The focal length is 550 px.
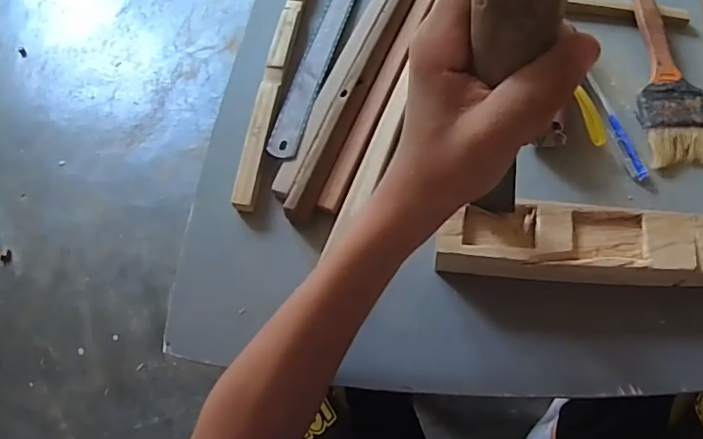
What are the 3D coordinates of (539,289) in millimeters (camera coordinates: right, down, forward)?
(115, 45, 324)

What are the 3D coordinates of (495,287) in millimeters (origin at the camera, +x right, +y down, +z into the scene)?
(87, 43, 327)

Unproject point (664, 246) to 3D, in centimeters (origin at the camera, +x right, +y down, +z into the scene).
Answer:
(18.3, 2.0, 28.7)

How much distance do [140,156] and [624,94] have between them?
0.843m

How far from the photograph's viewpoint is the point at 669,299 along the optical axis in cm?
31.2

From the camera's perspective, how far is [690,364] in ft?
0.961

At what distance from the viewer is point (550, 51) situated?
16.9cm

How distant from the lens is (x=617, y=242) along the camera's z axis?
0.979 ft

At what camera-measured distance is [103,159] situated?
0.969 meters

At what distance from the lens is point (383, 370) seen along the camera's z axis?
0.309 m

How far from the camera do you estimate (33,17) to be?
1.140m

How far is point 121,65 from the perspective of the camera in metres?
1.060

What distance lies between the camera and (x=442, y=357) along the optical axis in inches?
12.25
